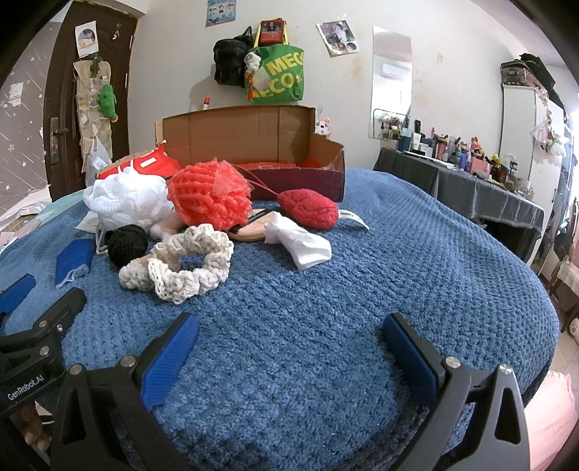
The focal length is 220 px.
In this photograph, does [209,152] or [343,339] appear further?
[209,152]

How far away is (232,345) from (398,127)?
1561 millimetres

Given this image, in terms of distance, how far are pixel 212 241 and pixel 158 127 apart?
461 millimetres

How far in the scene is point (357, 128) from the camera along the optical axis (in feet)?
4.01

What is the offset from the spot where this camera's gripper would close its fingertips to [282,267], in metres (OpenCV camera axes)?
(-0.006, -0.026, 0.021)

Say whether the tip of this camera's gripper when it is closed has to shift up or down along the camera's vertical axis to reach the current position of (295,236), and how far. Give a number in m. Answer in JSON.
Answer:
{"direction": "up", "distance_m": 0.046}

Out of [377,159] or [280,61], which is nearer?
[280,61]

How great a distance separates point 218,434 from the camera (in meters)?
0.06

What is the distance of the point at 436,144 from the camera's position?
1.09 m

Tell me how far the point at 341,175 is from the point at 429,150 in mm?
1343

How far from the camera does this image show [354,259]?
0.523 ft

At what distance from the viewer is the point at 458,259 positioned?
16.6 cm

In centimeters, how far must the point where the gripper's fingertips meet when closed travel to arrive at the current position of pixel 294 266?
3.5

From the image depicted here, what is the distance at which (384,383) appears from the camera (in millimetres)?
76

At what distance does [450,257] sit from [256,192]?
0.22m

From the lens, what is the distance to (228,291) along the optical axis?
0.13 meters

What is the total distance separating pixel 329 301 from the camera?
0.12 m

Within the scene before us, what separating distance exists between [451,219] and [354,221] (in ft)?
0.52

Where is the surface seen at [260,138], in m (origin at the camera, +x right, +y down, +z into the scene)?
(-0.066, -0.251, 0.448)

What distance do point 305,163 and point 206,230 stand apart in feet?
1.26

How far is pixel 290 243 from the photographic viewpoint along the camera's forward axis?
0.491ft

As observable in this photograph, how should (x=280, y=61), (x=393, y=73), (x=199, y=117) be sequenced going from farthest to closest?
(x=393, y=73)
(x=280, y=61)
(x=199, y=117)

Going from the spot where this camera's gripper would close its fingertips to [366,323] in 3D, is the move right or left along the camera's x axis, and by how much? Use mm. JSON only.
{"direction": "right", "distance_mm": 39}

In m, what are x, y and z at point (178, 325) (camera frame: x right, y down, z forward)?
(-0.049, 0.033, 0.085)

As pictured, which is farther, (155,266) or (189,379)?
(155,266)

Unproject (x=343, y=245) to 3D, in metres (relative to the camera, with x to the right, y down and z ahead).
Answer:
(0.044, -0.005, 0.178)

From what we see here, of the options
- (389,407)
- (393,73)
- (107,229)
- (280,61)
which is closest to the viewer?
(389,407)
